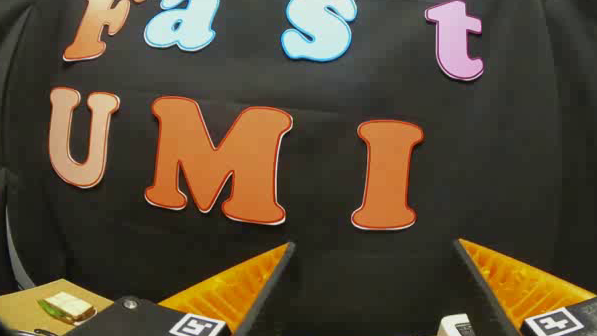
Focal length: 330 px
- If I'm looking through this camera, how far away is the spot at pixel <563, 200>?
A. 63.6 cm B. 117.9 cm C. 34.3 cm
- A. 63.6 cm
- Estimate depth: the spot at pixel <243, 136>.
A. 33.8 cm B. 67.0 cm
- B. 67.0 cm
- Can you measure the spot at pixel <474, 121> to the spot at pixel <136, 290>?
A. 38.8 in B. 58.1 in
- A. 38.8 in
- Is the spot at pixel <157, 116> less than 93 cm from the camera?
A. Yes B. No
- A. Yes
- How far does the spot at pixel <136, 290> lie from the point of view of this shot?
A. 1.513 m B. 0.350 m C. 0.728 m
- C. 0.728 m
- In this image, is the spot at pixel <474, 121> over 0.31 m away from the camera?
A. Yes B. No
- A. Yes
